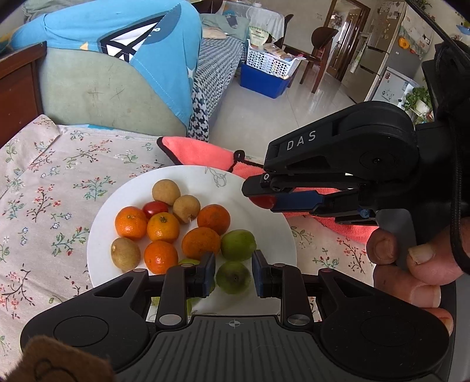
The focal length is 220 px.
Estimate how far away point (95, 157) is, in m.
0.272
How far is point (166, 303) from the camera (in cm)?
6.9
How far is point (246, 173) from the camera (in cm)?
27.0
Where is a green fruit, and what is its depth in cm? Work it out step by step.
Location: (233, 277)
Edge pixels: (232, 261), (232, 294)
Apparent size = 294 - 261 = 33 px
True size ~ 2.7 cm
Distance from the camera = focal length * true size / apparent size = 220 * 2.7 / 33 = 18.0 cm
